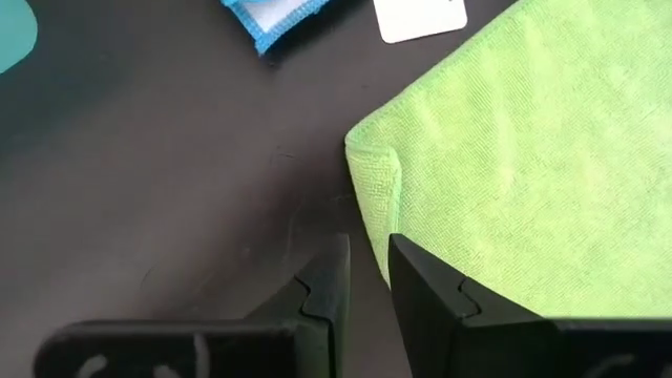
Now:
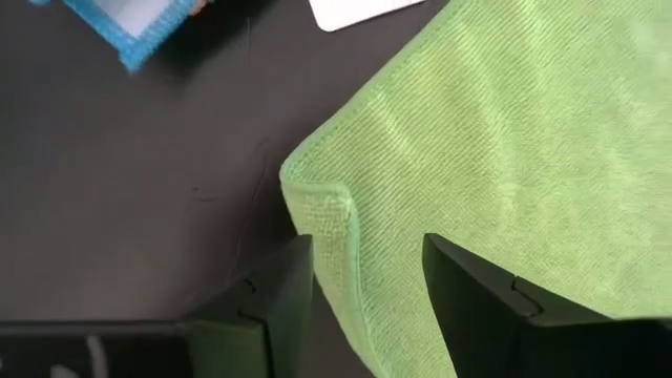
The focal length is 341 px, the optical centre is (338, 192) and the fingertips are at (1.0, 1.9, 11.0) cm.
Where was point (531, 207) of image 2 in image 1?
[524, 190]
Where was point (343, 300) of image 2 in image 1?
[383, 233]
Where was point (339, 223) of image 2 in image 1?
[389, 175]
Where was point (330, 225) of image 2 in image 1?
[382, 175]
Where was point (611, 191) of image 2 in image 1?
[584, 185]
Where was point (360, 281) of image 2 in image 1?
[397, 222]
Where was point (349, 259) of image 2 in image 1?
[392, 202]
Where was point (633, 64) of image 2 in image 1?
[608, 93]
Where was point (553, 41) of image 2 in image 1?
[551, 69]
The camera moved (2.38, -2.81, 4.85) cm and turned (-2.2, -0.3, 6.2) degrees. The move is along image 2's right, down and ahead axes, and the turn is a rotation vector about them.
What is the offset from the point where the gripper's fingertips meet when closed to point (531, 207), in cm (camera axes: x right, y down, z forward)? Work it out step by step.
In image 1: (524, 190)
Lens distortion: small
Corrected for the turn = (524, 190) rotated by (2.2, 0.3, -6.2) degrees = (525, 157)
Parallax in y = 157 - 207 = -50 px
Pixels from centre = 157 - 192 = -35 px
Depth = (focal length · move down - pixels from centre · move ahead) / parallax = (341 · (-2.81) - (-35) · 4.85) / (-50) = (-958.21 - (-169.75)) / (-50) = -788.46 / (-50) = 15.8 cm
Right of the camera = (x - centre x) · depth / focal length = (531 - 338) · 15.8 / 341 = 8.9 cm
Down from the camera = (y - centre y) · depth / focal length = (207 - 192) · 15.8 / 341 = 0.7 cm
From the fingertips = (right, down, depth) - fingertips = (8.9, 0.7, 15.8) - (1.0, 1.9, 11.0) = (7.9, -1.2, 4.8) cm
Between the fingers? no
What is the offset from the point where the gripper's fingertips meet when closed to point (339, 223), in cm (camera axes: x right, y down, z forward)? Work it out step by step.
In image 1: (389, 175)
Lens distortion: small
Corrected for the turn = (389, 175) rotated by (2.2, 0.3, -6.2) degrees = (388, 156)
Parallax in y = 156 - 223 = -67 px
Pixels from centre = 156 - 192 = -36 px
Depth = (focal length · move down - pixels from centre · move ahead) / parallax = (341 · (-2.81) - (-36) · 4.85) / (-67) = (-958.21 - (-174.6)) / (-67) = -783.61 / (-67) = 11.7 cm
Right of the camera = (x - centre x) · depth / focal length = (339 - 338) · 11.7 / 341 = 0.0 cm
Down from the camera = (y - centre y) · depth / focal length = (223 - 192) · 11.7 / 341 = 1.1 cm
From the fingertips = (right, down, depth) - fingertips = (0.0, 1.1, 11.7) - (1.0, 1.9, 11.0) = (-1.0, -0.8, 0.7) cm
Between the fingers? maybe
